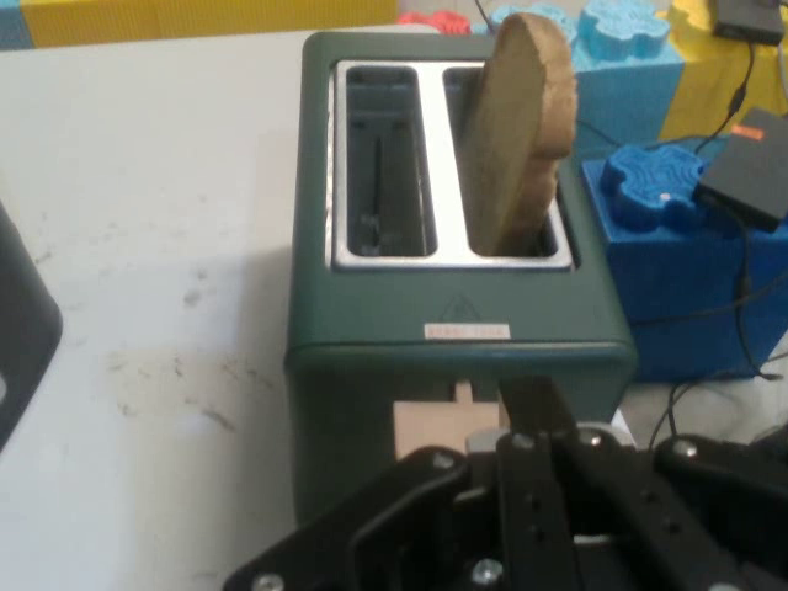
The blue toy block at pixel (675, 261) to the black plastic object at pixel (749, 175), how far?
5.0 inches
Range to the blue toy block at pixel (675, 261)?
35.8 inches
